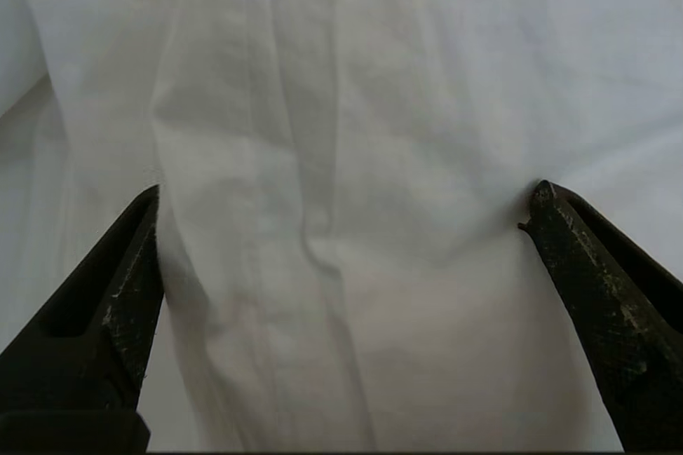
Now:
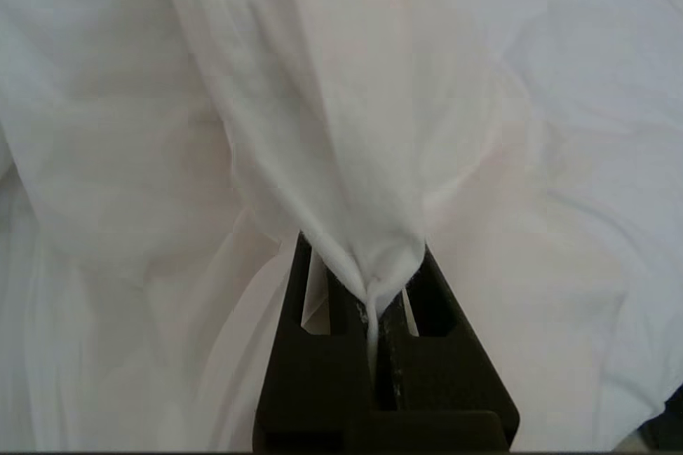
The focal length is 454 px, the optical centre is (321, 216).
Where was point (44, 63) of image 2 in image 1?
out of view
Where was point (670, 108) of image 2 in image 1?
out of view
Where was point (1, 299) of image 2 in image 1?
[21, 239]
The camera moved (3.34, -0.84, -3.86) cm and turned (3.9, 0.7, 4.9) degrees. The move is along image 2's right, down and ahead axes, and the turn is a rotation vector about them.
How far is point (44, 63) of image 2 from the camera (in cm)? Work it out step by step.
Match in image 1: out of view, so can't triangulate
Depth: about 19.3 cm
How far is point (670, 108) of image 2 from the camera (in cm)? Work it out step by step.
Match in image 1: out of view, so can't triangulate
Depth: about 35.9 cm
